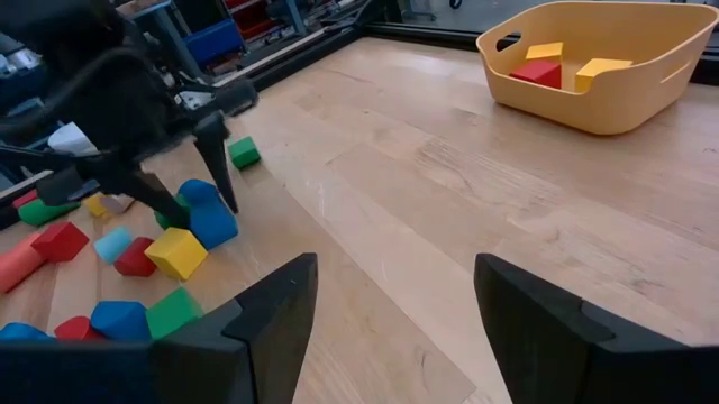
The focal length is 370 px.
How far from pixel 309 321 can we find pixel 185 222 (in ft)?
0.86

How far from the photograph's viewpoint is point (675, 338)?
0.16 m

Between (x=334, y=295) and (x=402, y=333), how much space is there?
0.06 m

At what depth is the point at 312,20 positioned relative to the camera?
3321 mm

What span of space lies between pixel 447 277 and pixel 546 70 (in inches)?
8.41

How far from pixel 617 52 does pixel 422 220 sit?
0.767 ft

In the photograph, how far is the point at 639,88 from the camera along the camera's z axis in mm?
244

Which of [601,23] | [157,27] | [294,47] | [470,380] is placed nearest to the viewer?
[470,380]

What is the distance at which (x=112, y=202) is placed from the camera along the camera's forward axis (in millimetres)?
419

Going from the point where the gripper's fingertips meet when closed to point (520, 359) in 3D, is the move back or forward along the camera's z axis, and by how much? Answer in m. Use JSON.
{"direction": "back", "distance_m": 0.028}

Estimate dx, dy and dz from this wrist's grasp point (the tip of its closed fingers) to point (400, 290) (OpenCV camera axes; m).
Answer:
(0.014, 0.036, 0.121)

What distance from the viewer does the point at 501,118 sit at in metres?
0.34

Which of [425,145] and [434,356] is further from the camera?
[425,145]

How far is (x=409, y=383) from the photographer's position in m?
0.19

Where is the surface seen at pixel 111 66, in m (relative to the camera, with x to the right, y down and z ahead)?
(-0.162, -0.089, 0.235)

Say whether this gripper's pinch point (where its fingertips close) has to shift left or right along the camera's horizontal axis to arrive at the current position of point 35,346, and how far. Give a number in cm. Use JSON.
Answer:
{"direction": "left", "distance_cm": 4.4}

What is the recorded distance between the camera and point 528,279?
8.5cm

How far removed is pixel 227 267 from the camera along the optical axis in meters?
0.30

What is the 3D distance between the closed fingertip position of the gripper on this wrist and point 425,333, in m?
0.11

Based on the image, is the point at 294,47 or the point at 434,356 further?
the point at 294,47

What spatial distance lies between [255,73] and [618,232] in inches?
23.66

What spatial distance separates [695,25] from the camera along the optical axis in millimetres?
261

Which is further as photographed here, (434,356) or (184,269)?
(184,269)

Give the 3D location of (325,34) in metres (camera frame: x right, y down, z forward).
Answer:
(-0.068, -0.322, 0.693)

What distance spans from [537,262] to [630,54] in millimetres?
224

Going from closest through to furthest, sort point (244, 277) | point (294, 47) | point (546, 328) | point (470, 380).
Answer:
point (546, 328) → point (470, 380) → point (244, 277) → point (294, 47)

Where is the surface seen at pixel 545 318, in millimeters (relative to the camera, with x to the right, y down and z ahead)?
(36, 22, 71)
